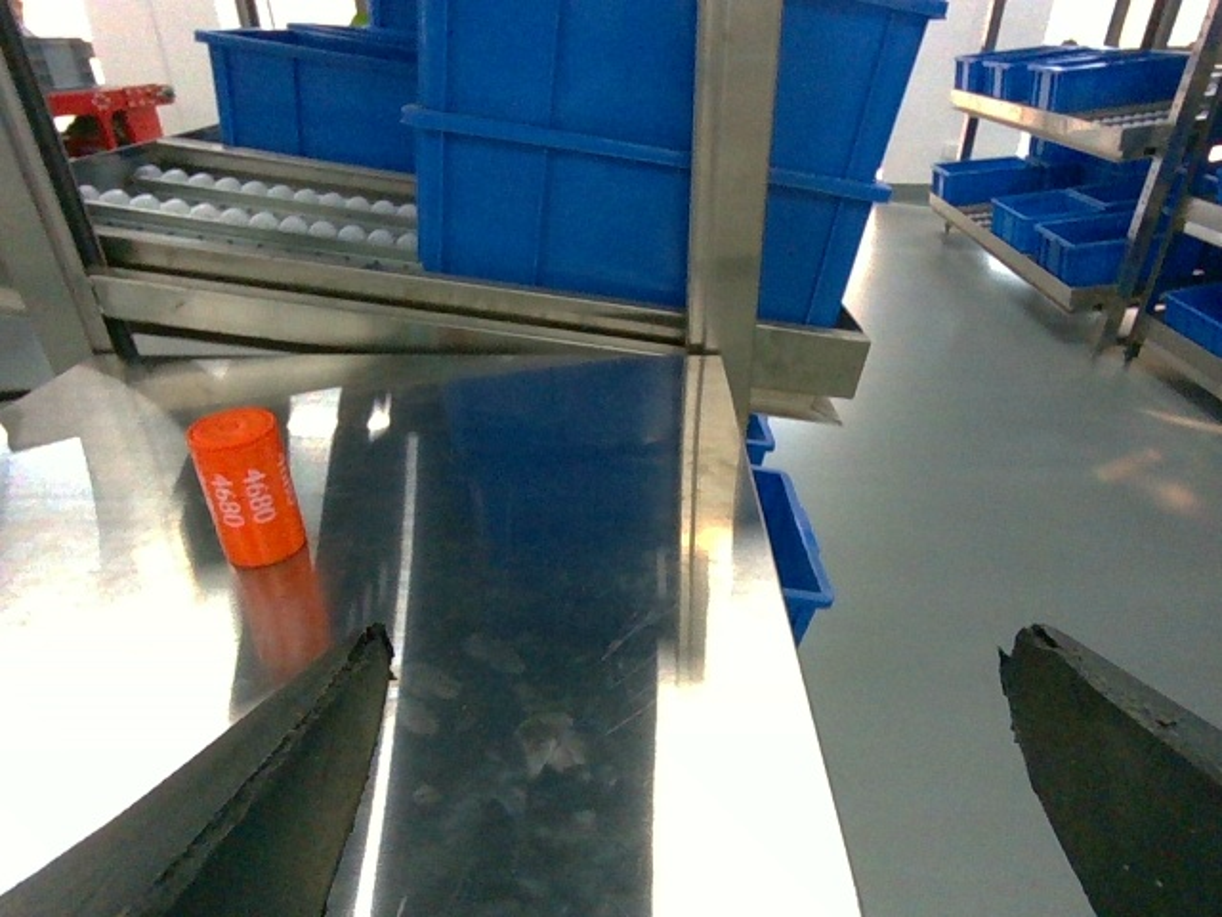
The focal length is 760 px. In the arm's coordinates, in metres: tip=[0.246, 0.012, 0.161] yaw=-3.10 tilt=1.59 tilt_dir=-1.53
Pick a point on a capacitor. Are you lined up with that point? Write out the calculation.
Capacitor: at (245, 488)
Where the gripper would land if it went straight down: below the image
Offset right in the image ~ -0.223 m
Offset up in the image ~ 0.283 m
Image right, in the arm's axes = (cos(yaw), sin(yaw)) = (cos(-3.10), sin(-3.10)) = (-0.999, -0.042)
Image up, in the arm's axes = (-sin(yaw), cos(yaw)) = (0.042, -0.999)
Move = offset right * image right + offset up * image up = -0.223 * (-0.999, -0.042) + 0.283 * (0.042, -0.999) = (0.235, -0.273) m
New position = tip + move = (0.246, 0.012) + (0.235, -0.273) = (0.481, -0.261) m
Distance to move = sqrt(0.235**2 + (-0.273)**2) = 0.360 m
Lined up (within 0.02 m)? 0.360 >= 0.02, so no
